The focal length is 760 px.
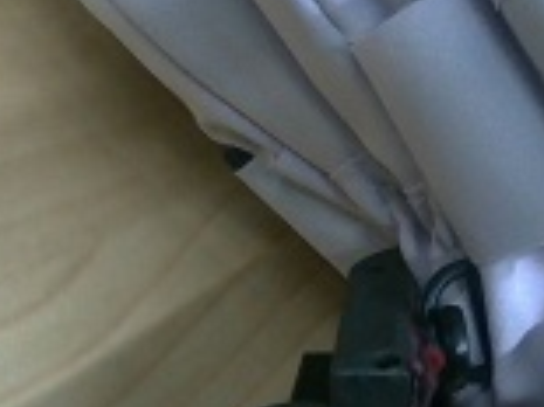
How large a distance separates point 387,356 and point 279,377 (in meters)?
0.056

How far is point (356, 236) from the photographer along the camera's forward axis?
0.105m

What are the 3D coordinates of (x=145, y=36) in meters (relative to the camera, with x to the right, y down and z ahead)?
(-0.015, -0.021, 0.105)

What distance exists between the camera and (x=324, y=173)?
0.330 ft

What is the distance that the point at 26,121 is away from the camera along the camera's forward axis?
0.142 m

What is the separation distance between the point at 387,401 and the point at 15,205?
8.1cm

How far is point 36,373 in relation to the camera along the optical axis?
123mm

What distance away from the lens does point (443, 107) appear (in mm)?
78

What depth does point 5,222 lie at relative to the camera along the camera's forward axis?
0.133 metres

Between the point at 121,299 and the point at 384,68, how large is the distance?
69 millimetres

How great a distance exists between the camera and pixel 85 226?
0.136 meters

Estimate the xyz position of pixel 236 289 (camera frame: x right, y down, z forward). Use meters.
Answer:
(-0.006, 0.015, 0.138)

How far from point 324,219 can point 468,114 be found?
3.5 centimetres

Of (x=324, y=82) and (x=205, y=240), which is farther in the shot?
(x=205, y=240)

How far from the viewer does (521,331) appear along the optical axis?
3.31 inches

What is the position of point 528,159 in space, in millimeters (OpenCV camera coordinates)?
(26, -5, 76)

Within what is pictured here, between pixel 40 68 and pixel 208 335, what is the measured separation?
5.7 centimetres

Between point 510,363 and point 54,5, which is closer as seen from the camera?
point 510,363

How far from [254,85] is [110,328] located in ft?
0.168

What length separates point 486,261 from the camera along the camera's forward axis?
81 mm
